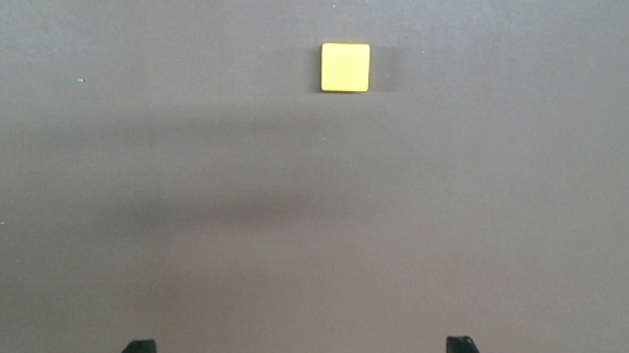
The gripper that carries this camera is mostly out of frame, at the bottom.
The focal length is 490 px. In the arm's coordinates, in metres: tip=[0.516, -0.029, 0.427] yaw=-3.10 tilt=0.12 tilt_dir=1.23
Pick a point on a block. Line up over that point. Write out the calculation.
Block: pixel (344, 61)
Going straight down, the gripper lands at: (338, 135)
Gap right in the image ~ 0.009 m
Gap up in the image ~ 0.087 m
Image right, in the arm's axes = (cos(yaw), sin(yaw)) = (cos(-3.10), sin(-3.10)) = (-0.999, -0.042)
Image up, in the arm's axes = (-sin(yaw), cos(yaw)) = (0.042, -0.999)
Move = gap right * image right + gap up * image up = 0.009 * (-0.999, -0.042) + 0.087 * (0.042, -0.999) = (-0.005, -0.087) m
Target = tip + move = (0.516, -0.029) + (-0.005, -0.087) = (0.511, -0.116) m
Length of the move = sqrt((-0.005)**2 + (-0.087)**2) = 0.087 m
Already lined up (within 0.02 m)? 0.087 >= 0.02, so no
